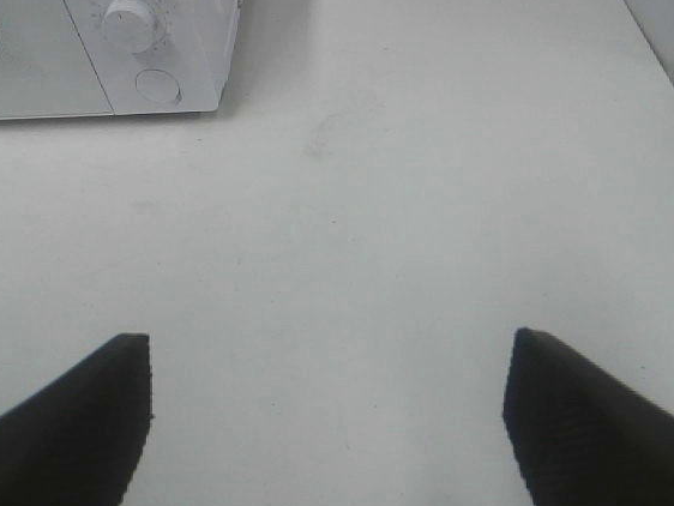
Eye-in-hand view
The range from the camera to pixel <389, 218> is 45.5 cm.
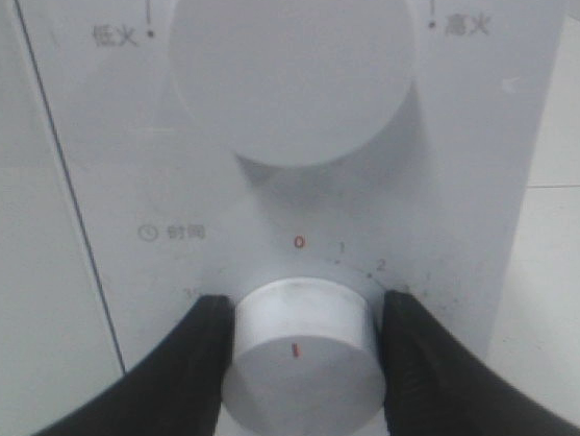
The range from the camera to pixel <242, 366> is 11.1 cm.
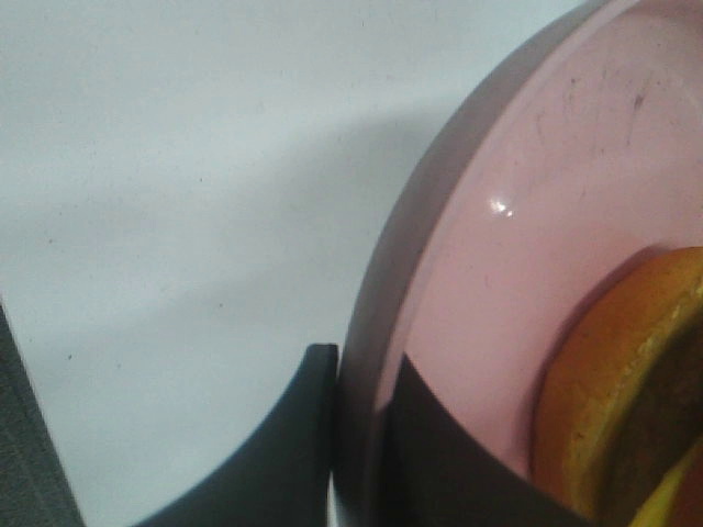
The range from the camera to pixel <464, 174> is 8.4 cm.
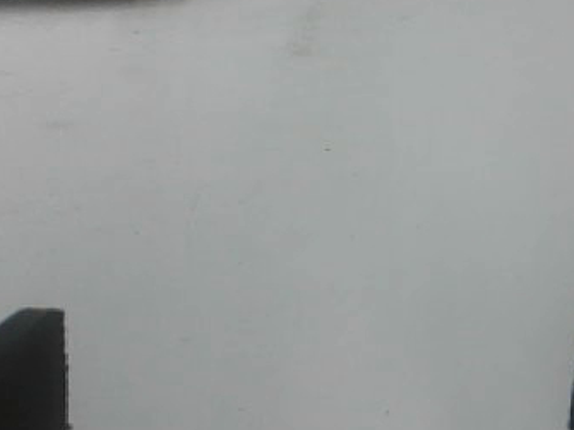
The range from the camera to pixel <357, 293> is 39.9 cm.
